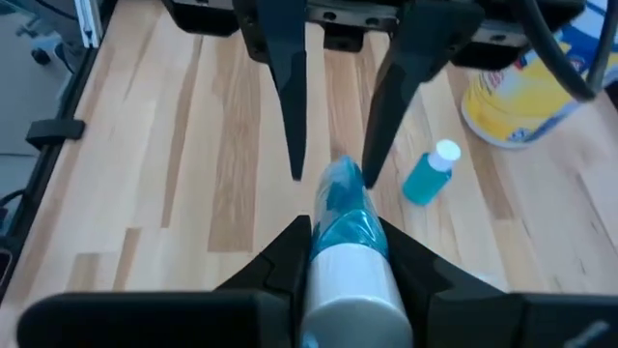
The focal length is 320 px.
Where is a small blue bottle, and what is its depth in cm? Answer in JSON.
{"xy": [428, 179], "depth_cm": 30.9}
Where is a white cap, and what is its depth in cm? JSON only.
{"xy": [447, 154], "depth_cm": 28.0}
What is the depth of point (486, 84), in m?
0.355
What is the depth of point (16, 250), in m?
0.310
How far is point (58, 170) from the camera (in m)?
0.354
